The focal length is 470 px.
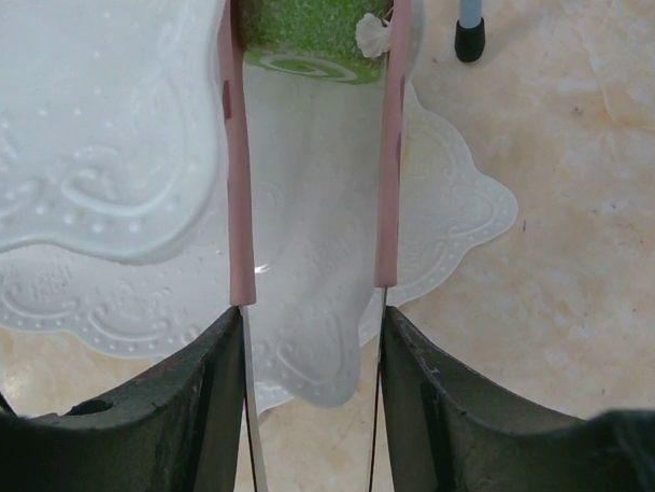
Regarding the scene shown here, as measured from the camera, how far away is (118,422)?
6.2 cm

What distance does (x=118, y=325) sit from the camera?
18.8cm

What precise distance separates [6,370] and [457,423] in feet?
1.27

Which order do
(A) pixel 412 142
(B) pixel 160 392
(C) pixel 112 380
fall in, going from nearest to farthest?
(B) pixel 160 392 < (A) pixel 412 142 < (C) pixel 112 380

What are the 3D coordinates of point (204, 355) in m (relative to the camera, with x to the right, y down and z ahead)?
(-0.027, 0.024, 0.100)

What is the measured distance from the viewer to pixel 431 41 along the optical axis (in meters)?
0.33

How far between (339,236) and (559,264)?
18.5 centimetres

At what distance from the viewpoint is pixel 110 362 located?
33.3 centimetres

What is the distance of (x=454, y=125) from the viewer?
0.32 metres

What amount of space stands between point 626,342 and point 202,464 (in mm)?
288

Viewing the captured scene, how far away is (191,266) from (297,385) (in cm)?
6.7

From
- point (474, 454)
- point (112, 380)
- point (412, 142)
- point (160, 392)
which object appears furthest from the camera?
point (112, 380)

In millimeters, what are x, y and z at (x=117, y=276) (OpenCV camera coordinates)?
(-87, 13, 193)

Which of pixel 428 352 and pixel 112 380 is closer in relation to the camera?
pixel 428 352

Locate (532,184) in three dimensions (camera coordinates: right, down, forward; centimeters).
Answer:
(13.5, -4.0, 30.4)

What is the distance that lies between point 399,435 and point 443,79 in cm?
27.1

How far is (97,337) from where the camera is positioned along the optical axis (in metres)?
0.19

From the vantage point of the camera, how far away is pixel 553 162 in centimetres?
30.4

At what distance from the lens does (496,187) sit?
11.20 inches

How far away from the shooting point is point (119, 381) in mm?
330

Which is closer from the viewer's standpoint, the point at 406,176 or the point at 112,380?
the point at 406,176

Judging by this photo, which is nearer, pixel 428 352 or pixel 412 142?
pixel 428 352

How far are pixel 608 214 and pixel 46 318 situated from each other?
0.32 meters
